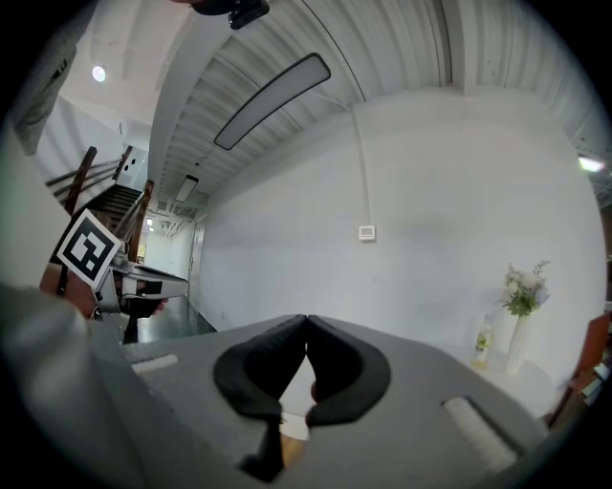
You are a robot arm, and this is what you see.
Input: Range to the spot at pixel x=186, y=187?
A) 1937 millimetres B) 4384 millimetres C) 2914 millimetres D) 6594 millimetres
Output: A
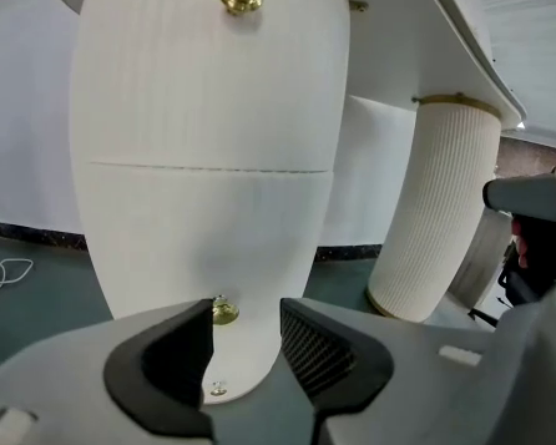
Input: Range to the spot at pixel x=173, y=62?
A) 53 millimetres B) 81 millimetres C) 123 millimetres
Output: B
